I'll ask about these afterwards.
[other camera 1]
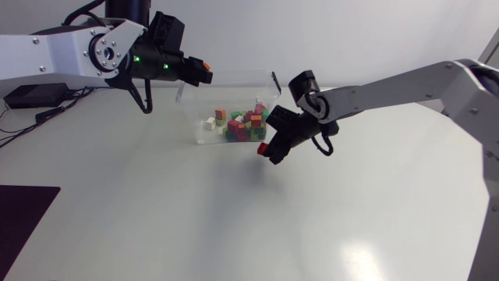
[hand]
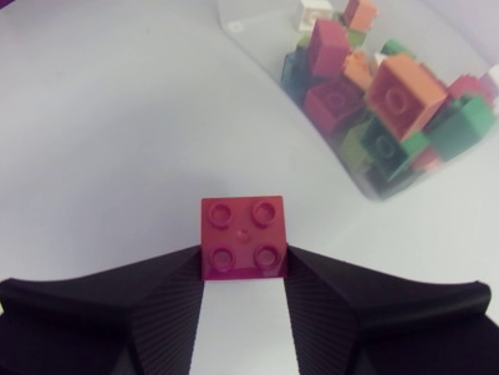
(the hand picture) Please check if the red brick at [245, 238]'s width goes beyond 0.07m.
no
